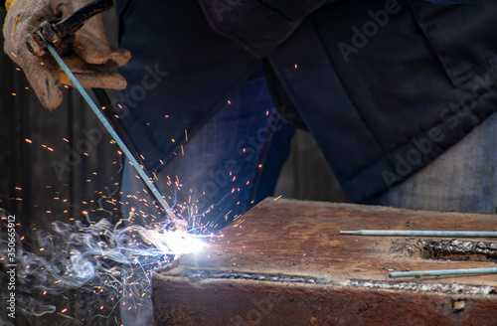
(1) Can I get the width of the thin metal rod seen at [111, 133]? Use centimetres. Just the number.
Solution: 0.6
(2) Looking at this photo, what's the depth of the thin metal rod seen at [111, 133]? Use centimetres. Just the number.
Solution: 98.9
